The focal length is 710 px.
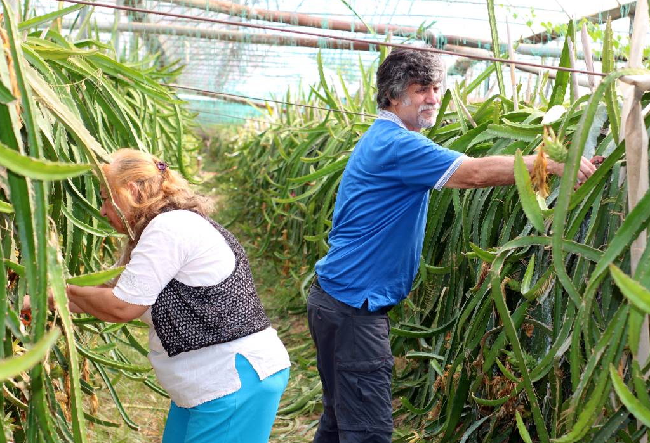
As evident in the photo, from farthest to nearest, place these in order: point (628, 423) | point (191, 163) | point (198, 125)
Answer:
point (191, 163), point (198, 125), point (628, 423)

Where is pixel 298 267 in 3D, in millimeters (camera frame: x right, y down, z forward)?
(-165, 286, 4471)

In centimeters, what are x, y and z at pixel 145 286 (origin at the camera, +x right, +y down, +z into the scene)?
(-40, 15, 161)

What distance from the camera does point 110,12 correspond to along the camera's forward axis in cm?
458

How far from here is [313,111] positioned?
4.96m

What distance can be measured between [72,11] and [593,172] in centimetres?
135

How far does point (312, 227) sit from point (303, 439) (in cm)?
141

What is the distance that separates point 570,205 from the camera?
1.24 m

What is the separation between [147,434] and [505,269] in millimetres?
1684

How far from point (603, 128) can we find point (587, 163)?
314 millimetres

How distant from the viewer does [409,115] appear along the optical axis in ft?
6.68

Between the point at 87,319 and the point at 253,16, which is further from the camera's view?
the point at 253,16

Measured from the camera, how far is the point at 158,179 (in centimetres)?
176

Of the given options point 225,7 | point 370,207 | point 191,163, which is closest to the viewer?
point 370,207

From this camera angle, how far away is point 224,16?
409 cm

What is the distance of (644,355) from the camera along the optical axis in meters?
1.11

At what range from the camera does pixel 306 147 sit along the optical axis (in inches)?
165

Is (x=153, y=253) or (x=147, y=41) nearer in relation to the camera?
(x=153, y=253)

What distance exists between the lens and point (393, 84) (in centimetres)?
203

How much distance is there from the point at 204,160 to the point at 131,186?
9.83 m

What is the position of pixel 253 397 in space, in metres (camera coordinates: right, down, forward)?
(-0.17, 0.43, 1.74)

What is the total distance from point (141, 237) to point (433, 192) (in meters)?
1.01

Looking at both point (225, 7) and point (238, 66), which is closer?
point (225, 7)
